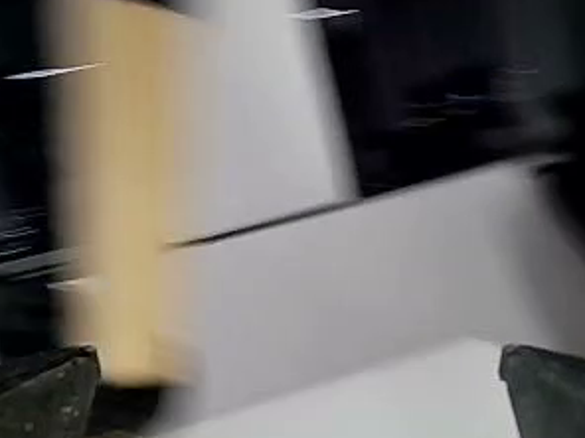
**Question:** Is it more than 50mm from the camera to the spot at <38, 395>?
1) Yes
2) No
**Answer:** 1)

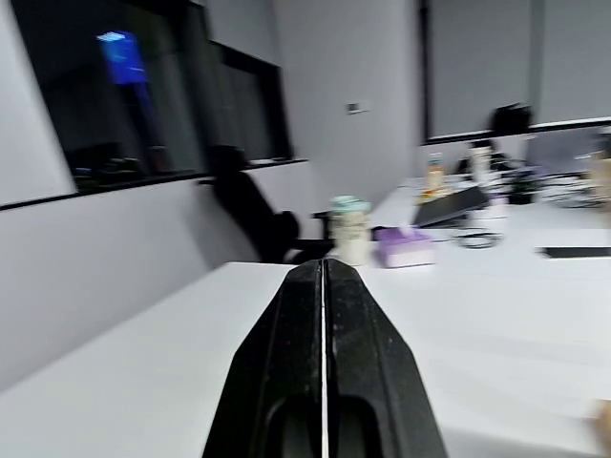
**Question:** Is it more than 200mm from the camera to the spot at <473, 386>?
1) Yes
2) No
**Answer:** 1)

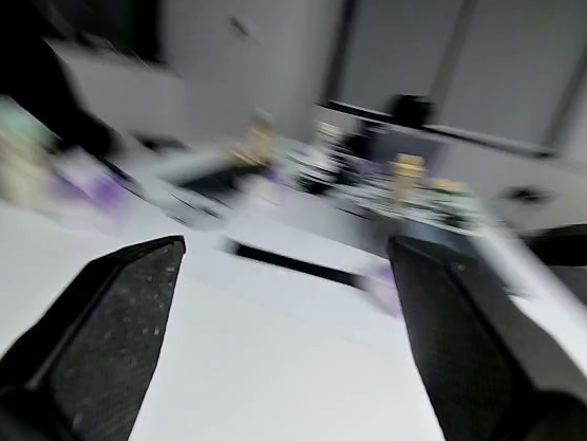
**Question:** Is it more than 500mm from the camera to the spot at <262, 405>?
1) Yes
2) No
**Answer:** 2)

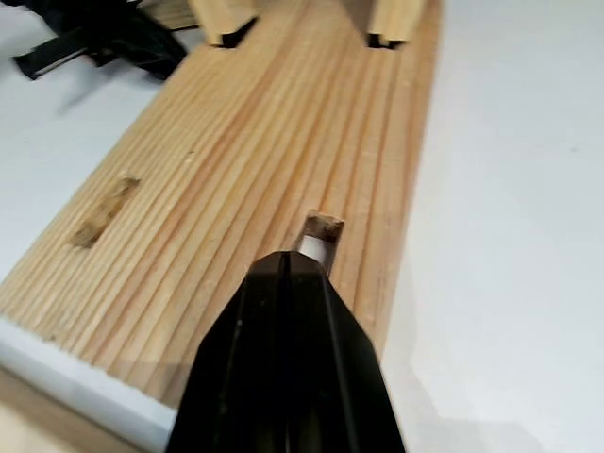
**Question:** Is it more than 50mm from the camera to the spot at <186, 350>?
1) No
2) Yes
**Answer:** 2)

